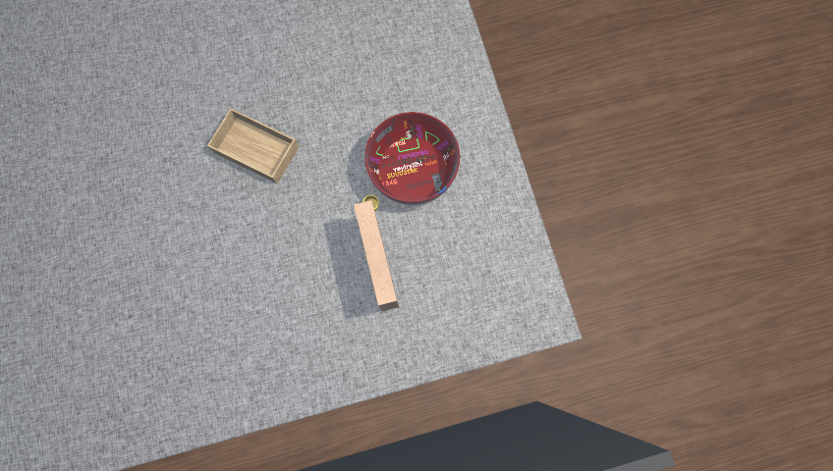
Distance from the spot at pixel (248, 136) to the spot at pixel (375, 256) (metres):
0.387
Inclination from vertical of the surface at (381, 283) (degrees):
90
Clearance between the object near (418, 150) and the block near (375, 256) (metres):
0.033
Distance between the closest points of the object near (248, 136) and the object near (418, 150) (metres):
0.142
